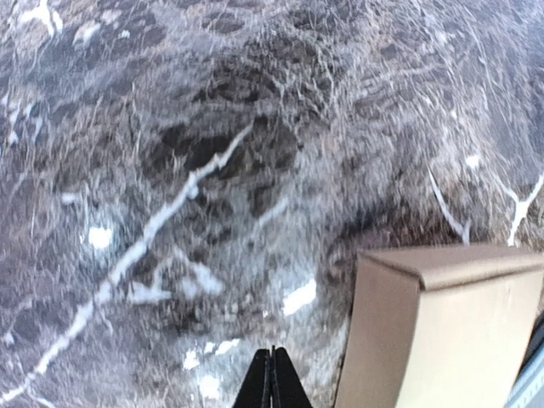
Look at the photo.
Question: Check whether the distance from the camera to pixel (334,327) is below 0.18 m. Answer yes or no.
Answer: Yes.

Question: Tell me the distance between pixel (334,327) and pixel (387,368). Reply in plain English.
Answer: About 0.042 m.

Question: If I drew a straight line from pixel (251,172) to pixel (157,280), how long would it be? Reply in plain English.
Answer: Just about 0.063 m.

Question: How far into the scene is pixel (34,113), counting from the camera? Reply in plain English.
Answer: Depth: 0.107 m.

